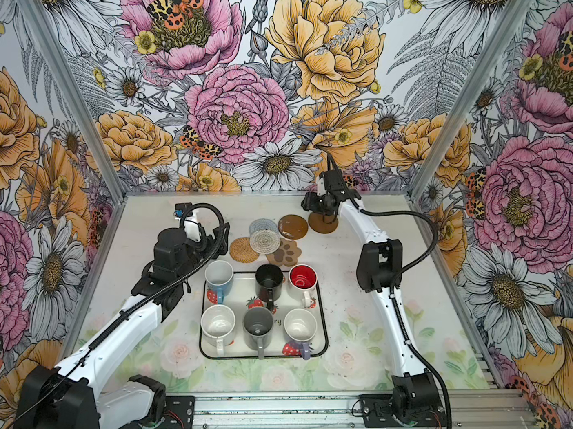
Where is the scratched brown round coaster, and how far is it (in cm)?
(292, 227), 114.6 cm
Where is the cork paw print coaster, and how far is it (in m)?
(287, 253), 1.060 m
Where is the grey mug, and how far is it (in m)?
(258, 322), 0.873 m
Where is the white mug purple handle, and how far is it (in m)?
(300, 325), 0.871 m
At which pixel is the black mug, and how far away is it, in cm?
(268, 278), 93.5 cm
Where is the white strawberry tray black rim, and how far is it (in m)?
(243, 325), 0.787 m
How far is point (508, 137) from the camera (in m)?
0.832
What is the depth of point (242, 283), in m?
0.991
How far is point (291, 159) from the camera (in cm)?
117.2
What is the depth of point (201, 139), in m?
1.101
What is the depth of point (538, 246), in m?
0.743
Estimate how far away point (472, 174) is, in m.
0.964
